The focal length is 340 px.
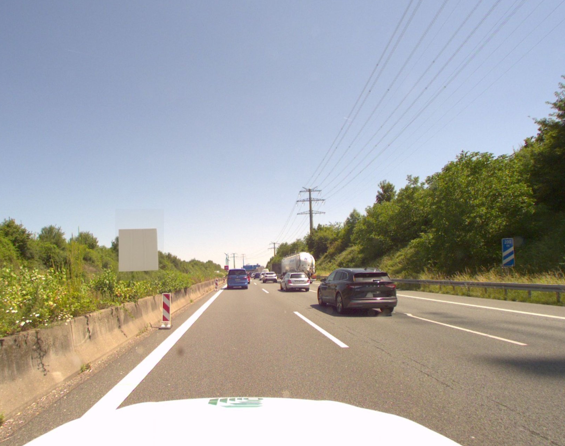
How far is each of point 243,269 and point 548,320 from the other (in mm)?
22124

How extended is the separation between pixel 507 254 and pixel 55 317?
21.9 m

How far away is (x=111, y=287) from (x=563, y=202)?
31255 millimetres

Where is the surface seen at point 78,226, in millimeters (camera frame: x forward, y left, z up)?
(6684, 4361, -49)

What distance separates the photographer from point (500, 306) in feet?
46.8

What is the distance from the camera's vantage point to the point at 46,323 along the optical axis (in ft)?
14.0

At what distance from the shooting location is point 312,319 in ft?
35.2

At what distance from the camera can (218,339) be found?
24.1ft

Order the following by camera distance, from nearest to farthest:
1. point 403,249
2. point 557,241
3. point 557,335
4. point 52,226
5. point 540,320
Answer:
point 557,335 → point 540,320 → point 557,241 → point 403,249 → point 52,226

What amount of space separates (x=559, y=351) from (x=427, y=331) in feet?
7.92

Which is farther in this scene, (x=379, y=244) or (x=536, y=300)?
(x=379, y=244)

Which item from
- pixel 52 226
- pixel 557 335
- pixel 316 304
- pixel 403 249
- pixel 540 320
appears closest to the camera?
pixel 557 335

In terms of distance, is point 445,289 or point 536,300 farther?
point 445,289

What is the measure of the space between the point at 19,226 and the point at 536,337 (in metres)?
51.2

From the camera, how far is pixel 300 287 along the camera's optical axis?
2466cm

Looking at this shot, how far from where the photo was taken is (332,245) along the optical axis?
246 ft

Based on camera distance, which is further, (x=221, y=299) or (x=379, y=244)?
(x=379, y=244)

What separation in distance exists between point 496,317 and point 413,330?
393 cm

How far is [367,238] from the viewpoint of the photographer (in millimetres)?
46739

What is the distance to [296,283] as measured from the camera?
2461cm

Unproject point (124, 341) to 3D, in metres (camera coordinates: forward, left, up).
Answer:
(6.60, 3.41, -2.49)

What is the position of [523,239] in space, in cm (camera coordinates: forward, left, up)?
(2563, -1585, -137)

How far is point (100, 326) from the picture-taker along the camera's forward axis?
18.8ft
